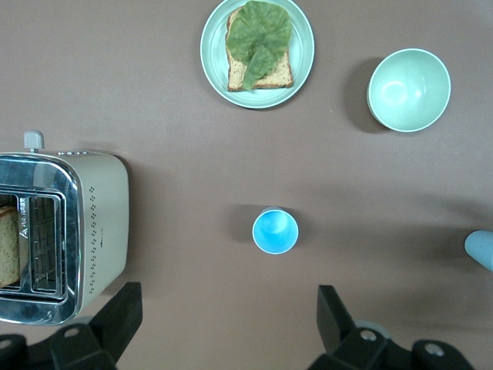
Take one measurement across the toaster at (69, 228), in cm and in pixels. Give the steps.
Physical span ≈ 17.3 cm
Edges: (18, 228), (128, 228)
Span in pixels = 128 - 18 = 110 px
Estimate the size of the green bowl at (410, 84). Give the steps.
Physical span ≈ 13.4 cm
Edges: (373, 72), (444, 108)
Span in pixels = √((444 - 373)² + (108 - 72)²) = 80 px
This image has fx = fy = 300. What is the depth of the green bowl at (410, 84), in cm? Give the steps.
Distance = focal length · physical span / span in pixels = 300 · 13.4 / 80 = 50.2 cm
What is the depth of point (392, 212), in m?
0.577
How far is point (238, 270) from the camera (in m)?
0.602
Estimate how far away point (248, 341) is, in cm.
62.2
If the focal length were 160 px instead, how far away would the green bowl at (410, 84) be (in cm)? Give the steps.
Distance = focal length · physical span / span in pixels = 160 · 13.4 / 80 = 26.8 cm
